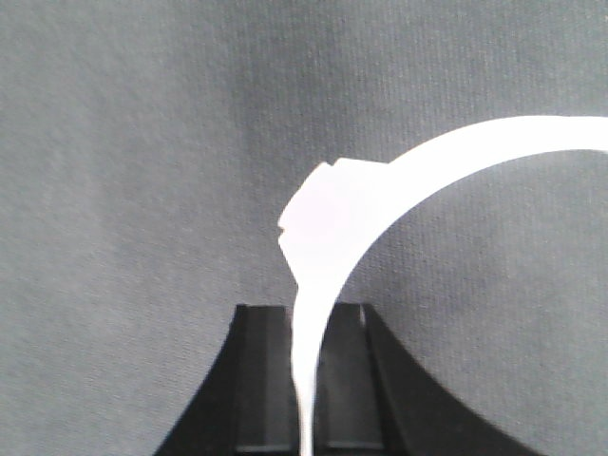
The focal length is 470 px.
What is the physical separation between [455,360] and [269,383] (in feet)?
0.454

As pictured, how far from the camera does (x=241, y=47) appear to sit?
205 millimetres

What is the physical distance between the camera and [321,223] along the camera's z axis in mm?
117

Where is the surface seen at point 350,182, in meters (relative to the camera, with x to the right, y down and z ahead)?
(0.012, -0.008, 0.118)

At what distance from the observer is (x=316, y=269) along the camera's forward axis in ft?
0.367

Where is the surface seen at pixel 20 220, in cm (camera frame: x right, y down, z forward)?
(-13.0, 0.4, 21.8)

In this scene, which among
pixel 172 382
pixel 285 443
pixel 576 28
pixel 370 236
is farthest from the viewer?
pixel 172 382

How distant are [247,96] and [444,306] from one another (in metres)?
0.125

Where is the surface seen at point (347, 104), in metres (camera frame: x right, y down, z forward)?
(0.019, -0.047, 0.203)

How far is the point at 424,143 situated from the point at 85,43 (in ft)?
0.505

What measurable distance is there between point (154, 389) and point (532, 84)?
0.212m

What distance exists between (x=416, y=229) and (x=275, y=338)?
0.115 m

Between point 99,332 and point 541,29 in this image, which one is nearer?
point 541,29

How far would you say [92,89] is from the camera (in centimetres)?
21.1

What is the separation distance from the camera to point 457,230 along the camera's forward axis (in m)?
0.202

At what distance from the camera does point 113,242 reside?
21.5 centimetres

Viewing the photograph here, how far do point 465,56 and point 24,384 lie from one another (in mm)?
247

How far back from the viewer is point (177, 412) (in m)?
0.216

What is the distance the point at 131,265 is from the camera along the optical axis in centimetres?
21.5

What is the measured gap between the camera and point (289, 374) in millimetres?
95

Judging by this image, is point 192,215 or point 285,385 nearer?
point 285,385

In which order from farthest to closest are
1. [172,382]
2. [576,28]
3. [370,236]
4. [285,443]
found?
1. [172,382]
2. [576,28]
3. [370,236]
4. [285,443]
